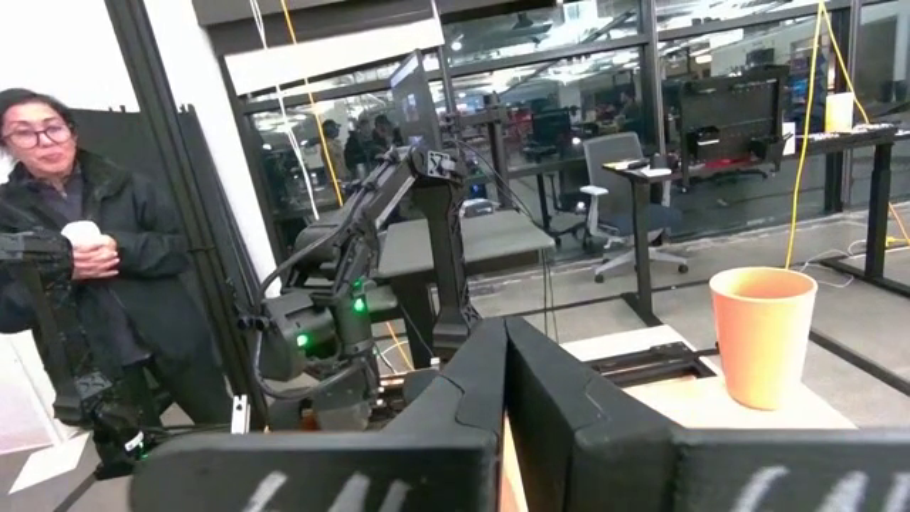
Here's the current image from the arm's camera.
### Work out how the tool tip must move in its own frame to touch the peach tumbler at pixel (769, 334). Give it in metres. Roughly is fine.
Right 0.27 metres, then down 0.16 metres, then forward 0.27 metres.

